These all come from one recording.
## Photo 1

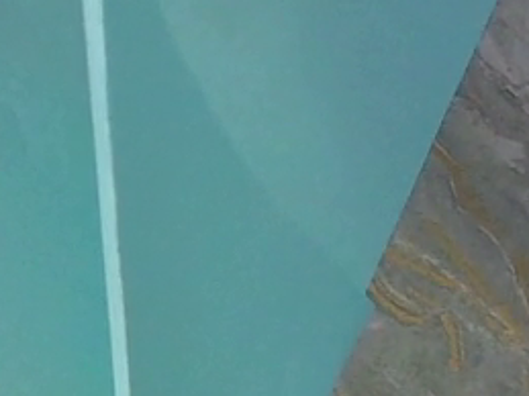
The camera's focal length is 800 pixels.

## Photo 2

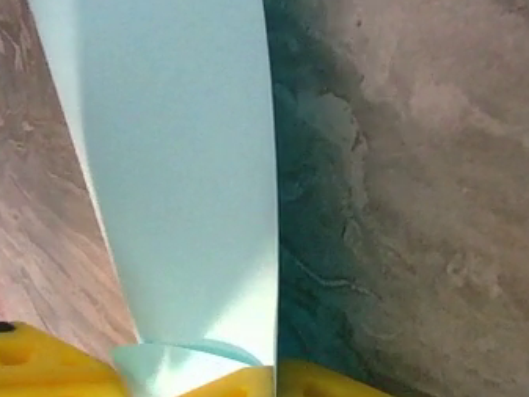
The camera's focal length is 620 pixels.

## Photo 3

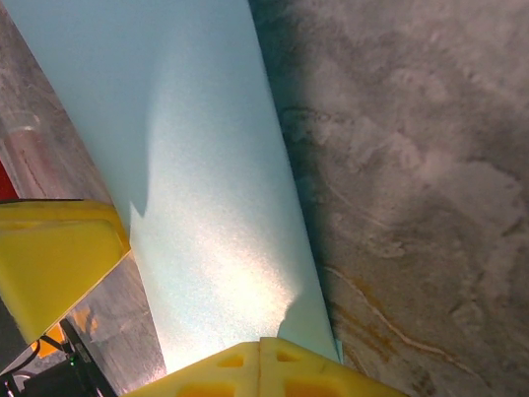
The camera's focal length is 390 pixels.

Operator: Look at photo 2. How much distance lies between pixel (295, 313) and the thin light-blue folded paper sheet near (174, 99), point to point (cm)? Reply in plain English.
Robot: Approximately 4.6 cm.
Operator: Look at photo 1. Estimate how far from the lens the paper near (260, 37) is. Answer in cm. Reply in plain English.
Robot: Somewhere near 12.0 cm.
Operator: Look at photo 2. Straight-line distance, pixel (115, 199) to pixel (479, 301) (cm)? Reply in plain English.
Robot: Estimated: 9.8 cm.
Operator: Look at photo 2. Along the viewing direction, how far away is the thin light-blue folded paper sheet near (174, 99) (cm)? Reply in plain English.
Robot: Depth: 11.8 cm.
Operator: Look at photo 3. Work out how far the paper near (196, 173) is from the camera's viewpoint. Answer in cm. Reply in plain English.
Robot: I'd say 9.5 cm.
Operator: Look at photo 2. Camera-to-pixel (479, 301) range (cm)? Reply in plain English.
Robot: The depth is 7.6 cm.
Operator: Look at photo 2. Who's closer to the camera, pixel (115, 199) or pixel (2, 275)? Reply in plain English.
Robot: The nearer one is pixel (115, 199).
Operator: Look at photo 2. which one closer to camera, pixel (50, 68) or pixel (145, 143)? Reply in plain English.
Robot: That would be pixel (145, 143).
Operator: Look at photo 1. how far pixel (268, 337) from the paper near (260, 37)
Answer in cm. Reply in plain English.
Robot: Around 4.4 cm.
